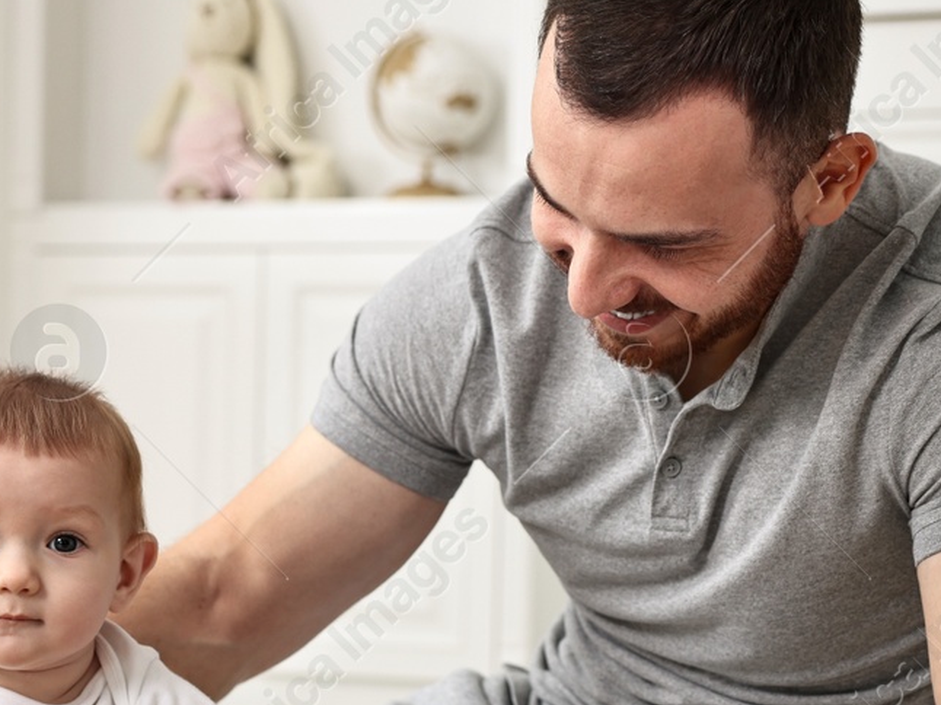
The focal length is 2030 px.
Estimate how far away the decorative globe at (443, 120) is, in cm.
290.4
